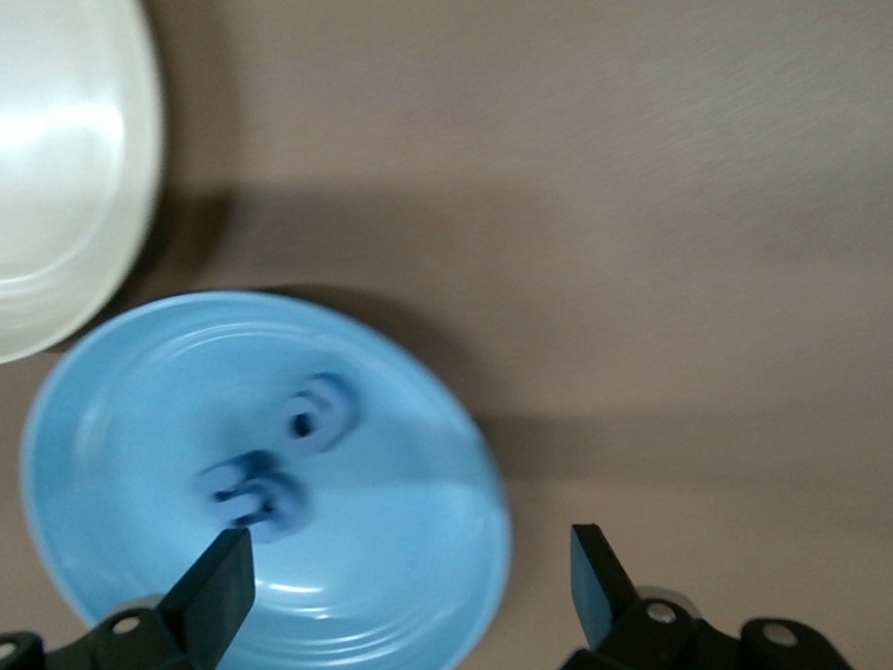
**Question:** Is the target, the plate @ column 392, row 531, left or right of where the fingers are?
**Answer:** Left.

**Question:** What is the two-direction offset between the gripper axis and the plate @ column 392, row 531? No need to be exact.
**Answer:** Move 0.01 m left and 0.03 m down.

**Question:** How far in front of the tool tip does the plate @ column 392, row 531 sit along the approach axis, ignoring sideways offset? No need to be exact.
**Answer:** Estimated 0.06 m.

